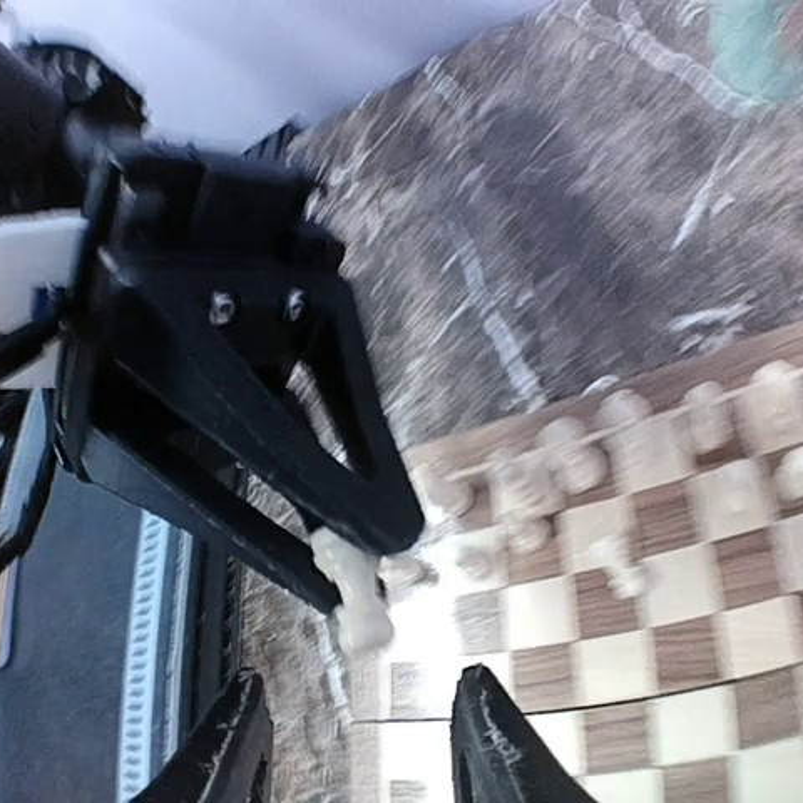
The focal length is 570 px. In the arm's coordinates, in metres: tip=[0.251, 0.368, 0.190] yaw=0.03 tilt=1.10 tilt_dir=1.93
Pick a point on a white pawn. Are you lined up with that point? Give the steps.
White pawn: pixel (706, 405)
Where the gripper would land if it went straight down: (569, 695)
Error right in the image ≈ 0.083 m
Error up in the image ≈ 0.111 m
Image right, in the arm's axes = (cos(yaw), sin(yaw)) = (cos(0.03), sin(0.03)) = (1.000, 0.030)
Image up, in the arm's axes = (-sin(yaw), cos(yaw)) = (-0.030, 1.000)
Move = error right × image right + error up × image up = 0.083 × (1.000, 0.030) + 0.111 × (-0.030, 1.000) = (0.080, 0.113) m
Target = tip + move = (0.251, 0.368) + (0.080, 0.113) = (0.331, 0.481) m
Distance to move = √(0.080² + 0.113²) = 0.138 m
Lined up (within 0.02 m)? 0.138 ≥ 0.02, so no
